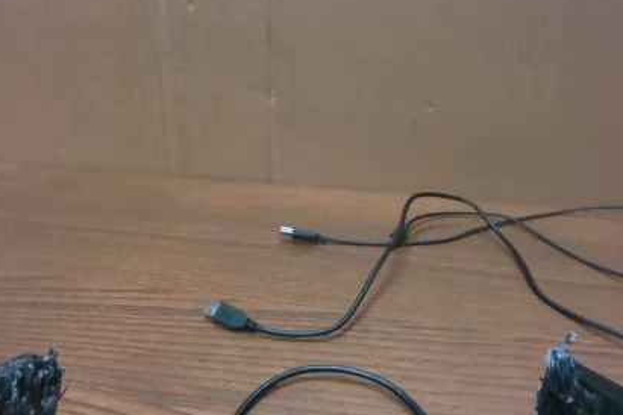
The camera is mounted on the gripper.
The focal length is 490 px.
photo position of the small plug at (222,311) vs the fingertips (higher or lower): higher
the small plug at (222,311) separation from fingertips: 31.3 cm
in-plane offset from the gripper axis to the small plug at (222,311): 6.7 cm left, then 17.4 cm down
